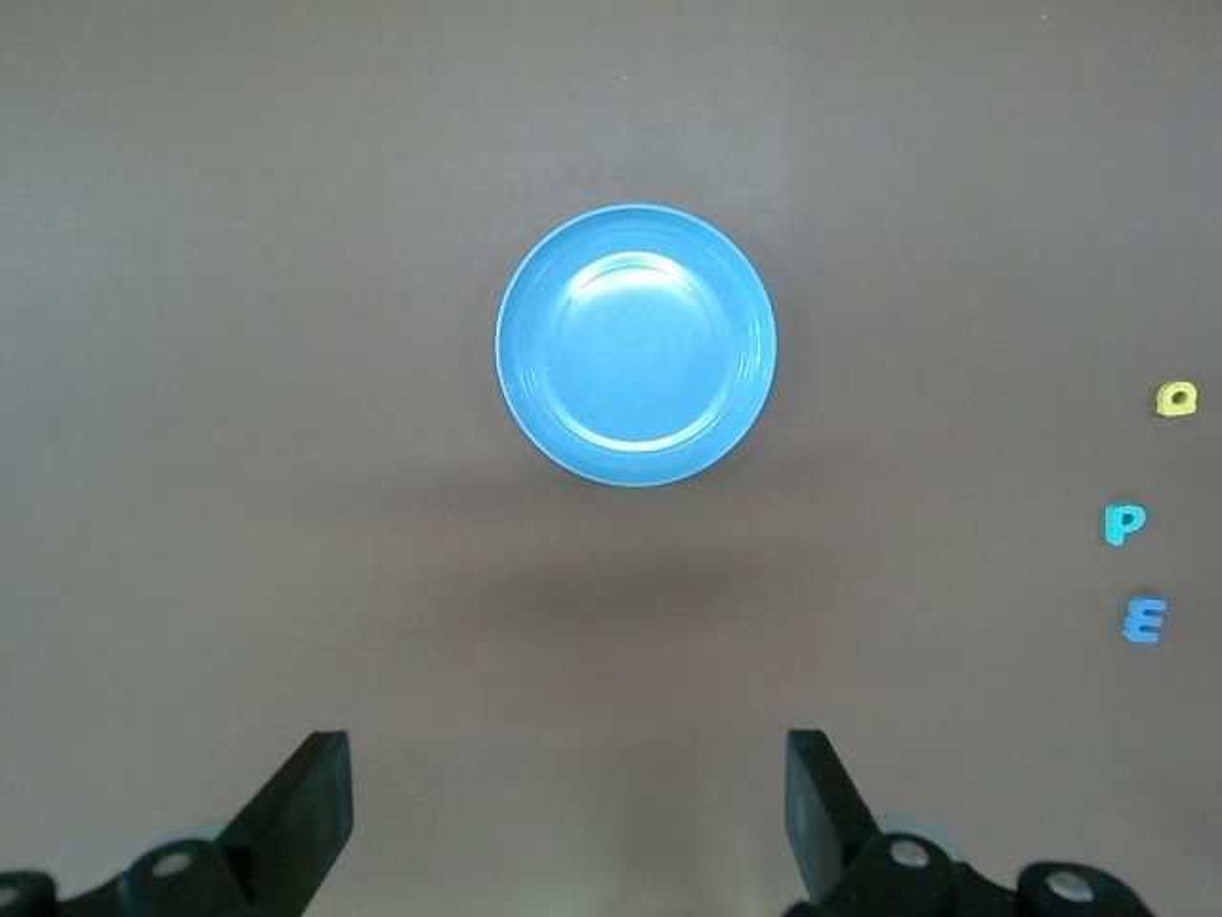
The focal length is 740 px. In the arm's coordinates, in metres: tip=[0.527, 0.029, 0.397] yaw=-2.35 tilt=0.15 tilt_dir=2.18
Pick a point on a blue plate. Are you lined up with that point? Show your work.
Blue plate: pixel (634, 344)
Going straight down, the gripper lands at: (617, 425)
Offset right in the image ≈ 0.013 m
Offset up in the image ≈ 0.059 m
Image right, in the arm's axes = (cos(yaw), sin(yaw)) = (cos(-2.35), sin(-2.35)) = (-0.703, -0.711)
Image up, in the arm's axes = (-sin(yaw), cos(yaw)) = (0.711, -0.703)
Move = offset right · image right + offset up · image up = 0.013 · (-0.703, -0.711) + 0.059 · (0.711, -0.703) = (0.033, -0.051) m
Target = tip + move = (0.527, 0.029) + (0.033, -0.051) = (0.560, -0.022) m
Length of the move = √(0.033² + (-0.051)²) = 0.061 m
Lined up (within 0.02 m)? 0.061 ≥ 0.02, so no
